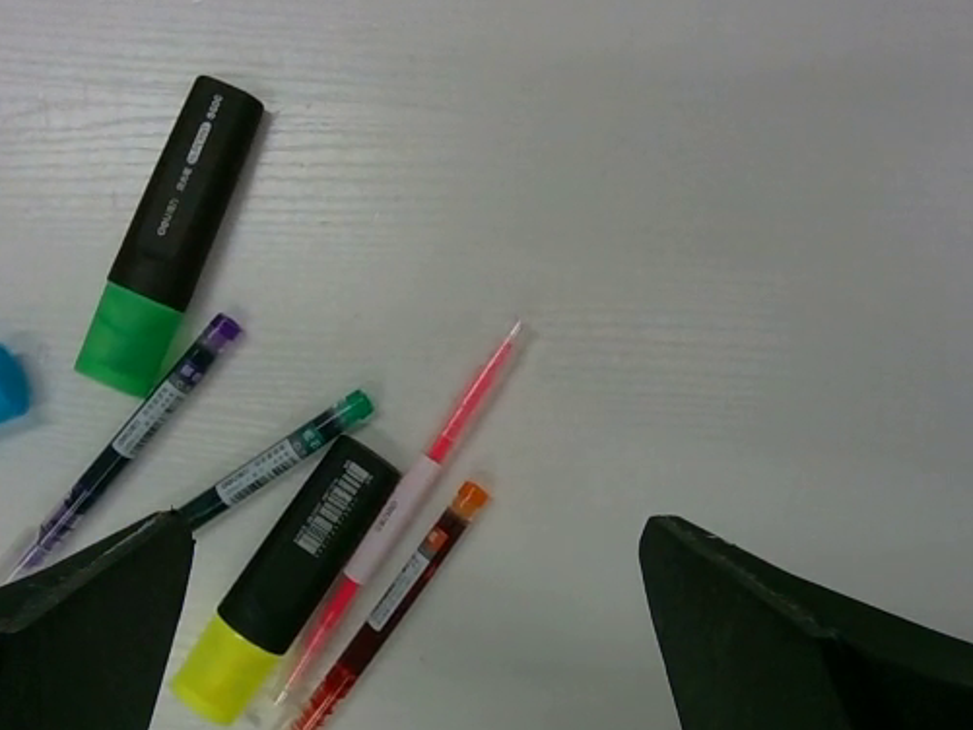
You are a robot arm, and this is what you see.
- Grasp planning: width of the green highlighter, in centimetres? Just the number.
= 2.6
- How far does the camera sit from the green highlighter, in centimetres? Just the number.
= 24.1
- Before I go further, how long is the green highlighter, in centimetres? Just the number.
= 10.2
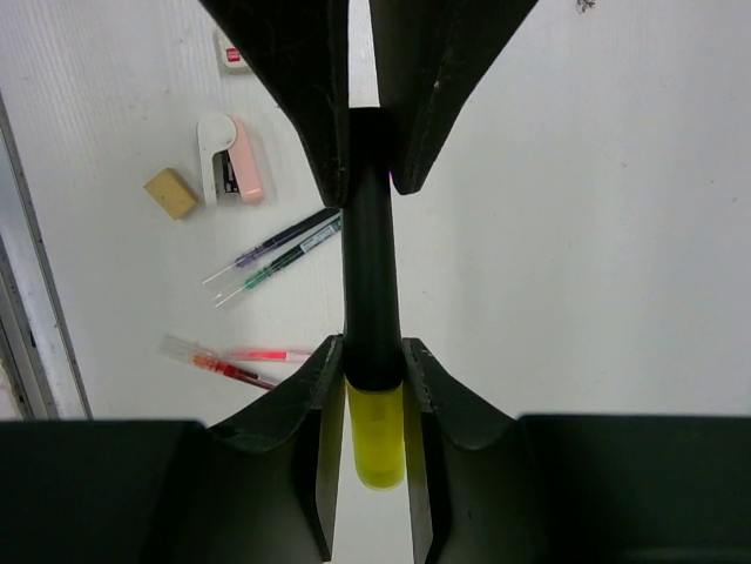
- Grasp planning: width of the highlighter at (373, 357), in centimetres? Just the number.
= 1.4
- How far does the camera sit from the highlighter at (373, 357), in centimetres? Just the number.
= 12.9
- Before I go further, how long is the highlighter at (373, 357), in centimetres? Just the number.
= 11.1
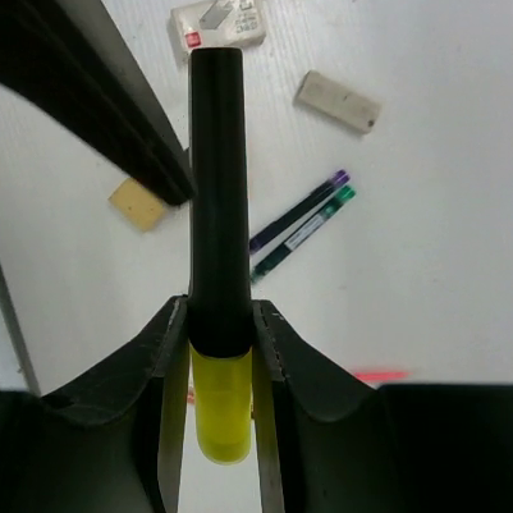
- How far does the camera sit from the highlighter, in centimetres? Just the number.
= 12.7
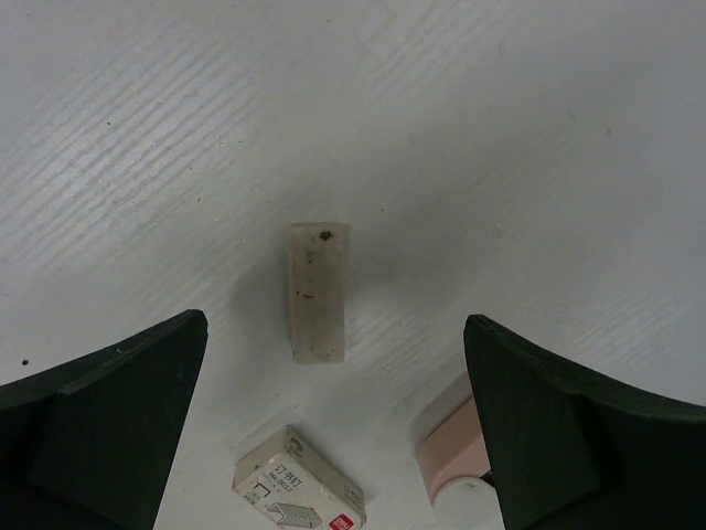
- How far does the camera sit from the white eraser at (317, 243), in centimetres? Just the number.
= 15.4
